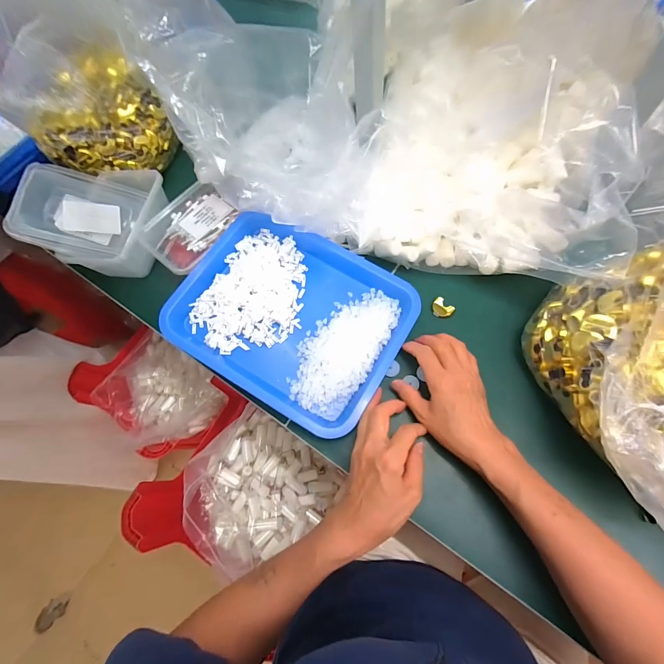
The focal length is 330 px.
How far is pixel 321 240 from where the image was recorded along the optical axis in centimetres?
46.5

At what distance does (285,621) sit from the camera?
30.0cm

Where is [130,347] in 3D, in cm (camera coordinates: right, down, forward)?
(-54.9, 4.1, 90.8)

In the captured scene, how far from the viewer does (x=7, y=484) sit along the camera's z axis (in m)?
1.185

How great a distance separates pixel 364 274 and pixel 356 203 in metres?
0.094

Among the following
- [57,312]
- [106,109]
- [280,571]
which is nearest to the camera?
[280,571]

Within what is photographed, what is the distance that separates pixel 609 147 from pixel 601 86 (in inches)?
3.10

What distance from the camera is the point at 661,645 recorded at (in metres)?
0.232

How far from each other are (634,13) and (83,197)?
714 mm

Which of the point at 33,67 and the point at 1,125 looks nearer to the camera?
the point at 33,67

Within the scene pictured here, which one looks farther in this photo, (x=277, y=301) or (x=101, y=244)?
(x=101, y=244)

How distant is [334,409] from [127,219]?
438 millimetres

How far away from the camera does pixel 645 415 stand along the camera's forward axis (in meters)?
0.269

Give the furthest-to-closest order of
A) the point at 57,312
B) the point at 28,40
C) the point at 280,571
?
the point at 57,312 → the point at 28,40 → the point at 280,571

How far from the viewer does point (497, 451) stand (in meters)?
0.326

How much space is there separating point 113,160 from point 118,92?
0.379 feet

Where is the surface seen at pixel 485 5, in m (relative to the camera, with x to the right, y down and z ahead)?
(0.227, -0.483, 0.492)

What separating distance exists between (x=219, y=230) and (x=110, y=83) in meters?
0.363

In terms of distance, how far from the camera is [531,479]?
0.312 meters

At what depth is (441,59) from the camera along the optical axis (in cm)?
49.7

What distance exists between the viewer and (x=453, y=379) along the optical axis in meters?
0.355

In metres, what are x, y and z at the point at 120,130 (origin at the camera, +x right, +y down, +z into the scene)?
(-0.350, -0.334, 0.551)

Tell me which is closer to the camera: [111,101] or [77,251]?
[77,251]
